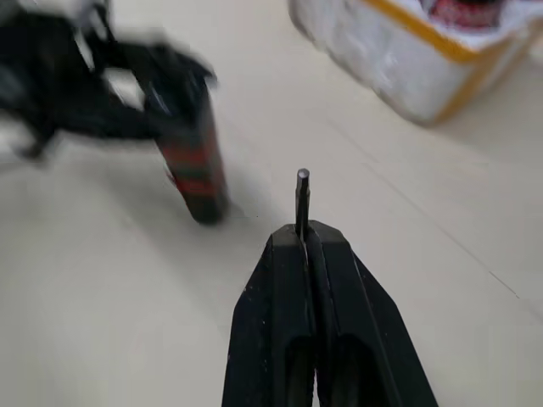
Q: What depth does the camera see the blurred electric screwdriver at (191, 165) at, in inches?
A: 7.9 in
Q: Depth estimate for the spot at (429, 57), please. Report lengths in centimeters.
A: 28.6 cm
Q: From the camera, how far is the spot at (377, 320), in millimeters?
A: 61 mm
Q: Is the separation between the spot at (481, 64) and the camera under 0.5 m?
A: yes
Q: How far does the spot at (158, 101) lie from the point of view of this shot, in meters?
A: 0.161 m
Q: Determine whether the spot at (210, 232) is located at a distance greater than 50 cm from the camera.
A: no
